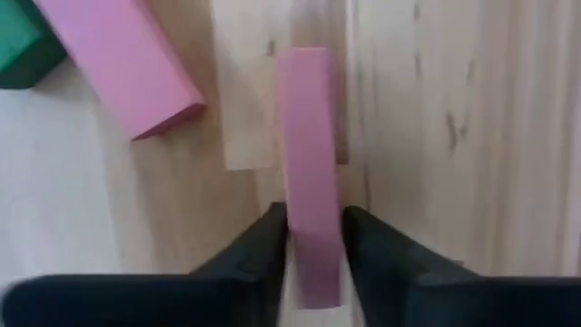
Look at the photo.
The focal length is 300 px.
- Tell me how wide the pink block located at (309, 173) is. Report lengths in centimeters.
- ~1.4 centimeters
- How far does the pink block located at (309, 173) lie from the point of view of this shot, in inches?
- ~3.0 inches
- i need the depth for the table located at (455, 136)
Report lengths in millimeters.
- ~95 millimeters
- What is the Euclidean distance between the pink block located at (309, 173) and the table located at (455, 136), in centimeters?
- ~5.3 centimeters
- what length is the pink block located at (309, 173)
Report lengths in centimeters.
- ~7.1 centimeters
